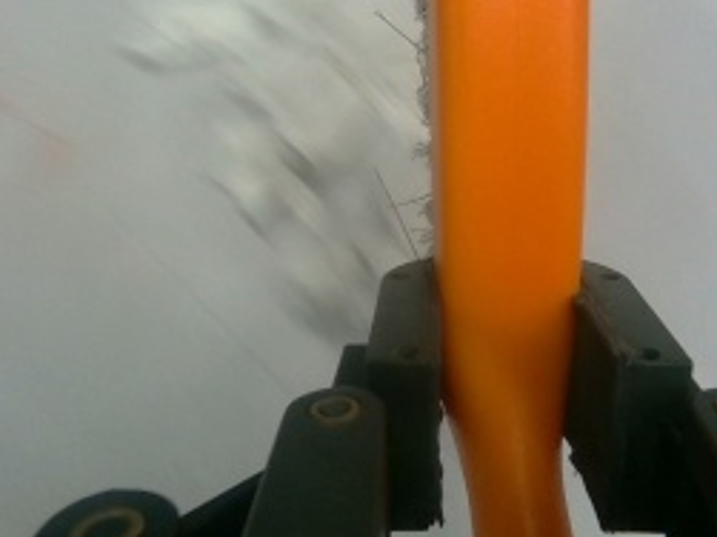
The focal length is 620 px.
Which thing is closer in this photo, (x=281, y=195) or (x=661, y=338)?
(x=661, y=338)

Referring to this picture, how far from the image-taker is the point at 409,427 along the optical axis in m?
0.077

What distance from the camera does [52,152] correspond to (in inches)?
9.93

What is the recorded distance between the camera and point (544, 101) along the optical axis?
8.3 cm

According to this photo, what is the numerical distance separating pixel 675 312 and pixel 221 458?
0.166 metres

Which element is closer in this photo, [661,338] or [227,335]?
[661,338]

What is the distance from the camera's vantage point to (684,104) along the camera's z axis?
0.715 feet

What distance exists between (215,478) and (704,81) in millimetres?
228

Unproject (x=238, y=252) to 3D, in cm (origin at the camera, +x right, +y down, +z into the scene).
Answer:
(-4.2, -0.6, 23.3)

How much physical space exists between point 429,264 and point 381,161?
121mm

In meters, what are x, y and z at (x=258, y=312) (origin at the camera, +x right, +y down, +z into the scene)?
(-0.035, 0.016, 0.228)

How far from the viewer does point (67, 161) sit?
251 mm

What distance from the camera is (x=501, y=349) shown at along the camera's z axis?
0.294 feet

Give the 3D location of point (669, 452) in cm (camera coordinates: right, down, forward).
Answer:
(3.8, 2.3, 7.2)

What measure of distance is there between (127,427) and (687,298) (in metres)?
0.201

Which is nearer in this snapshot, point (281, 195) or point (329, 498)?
point (329, 498)

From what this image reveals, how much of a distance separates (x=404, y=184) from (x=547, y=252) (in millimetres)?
145

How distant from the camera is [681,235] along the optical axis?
210mm

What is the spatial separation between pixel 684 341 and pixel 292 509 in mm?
189

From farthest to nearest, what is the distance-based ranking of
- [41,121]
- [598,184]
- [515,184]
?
1. [41,121]
2. [598,184]
3. [515,184]

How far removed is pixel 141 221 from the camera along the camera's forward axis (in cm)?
24.1

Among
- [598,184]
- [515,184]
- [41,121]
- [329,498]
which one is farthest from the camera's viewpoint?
[41,121]

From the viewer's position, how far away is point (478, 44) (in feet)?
0.271
